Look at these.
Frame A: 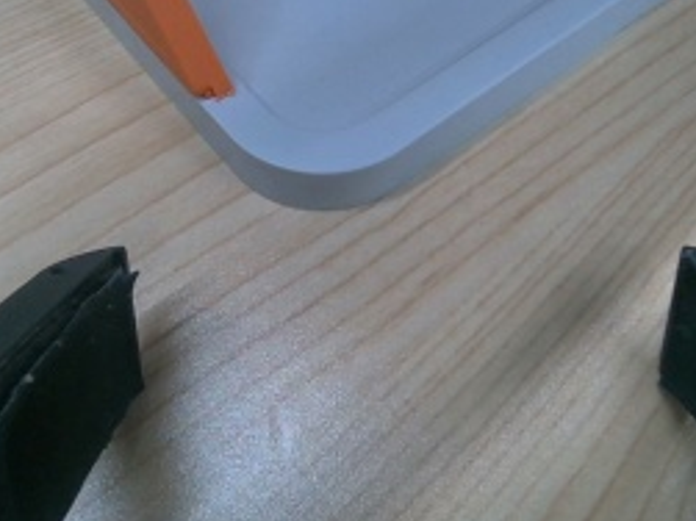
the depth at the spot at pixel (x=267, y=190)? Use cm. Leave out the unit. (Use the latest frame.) 11.1
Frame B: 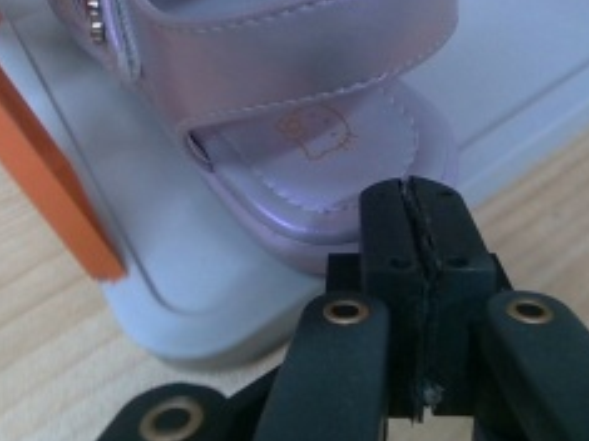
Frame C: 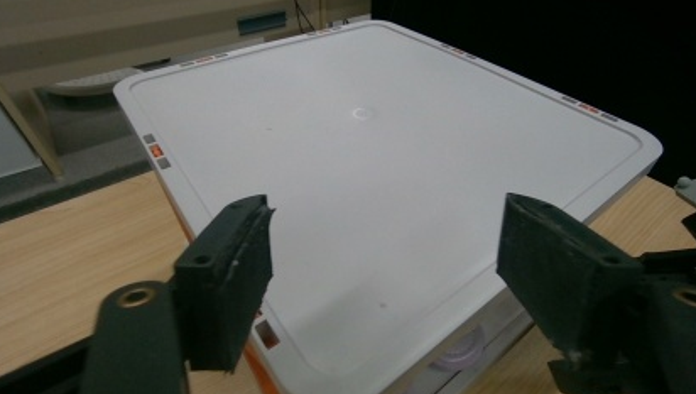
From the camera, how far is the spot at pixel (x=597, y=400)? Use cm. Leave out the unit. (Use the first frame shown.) 9.9
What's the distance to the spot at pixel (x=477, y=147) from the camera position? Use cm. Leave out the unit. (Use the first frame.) 12.0
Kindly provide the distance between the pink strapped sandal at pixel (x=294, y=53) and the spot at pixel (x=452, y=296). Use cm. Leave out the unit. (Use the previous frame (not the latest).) 5.0
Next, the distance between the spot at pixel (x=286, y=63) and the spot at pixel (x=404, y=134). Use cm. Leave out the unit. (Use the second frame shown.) 4.4
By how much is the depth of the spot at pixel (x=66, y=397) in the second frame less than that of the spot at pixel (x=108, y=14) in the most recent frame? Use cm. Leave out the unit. 105.0
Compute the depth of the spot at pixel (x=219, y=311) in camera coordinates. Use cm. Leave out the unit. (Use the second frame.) 12.4
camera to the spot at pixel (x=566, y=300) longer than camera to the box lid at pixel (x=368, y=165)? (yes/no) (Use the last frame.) no
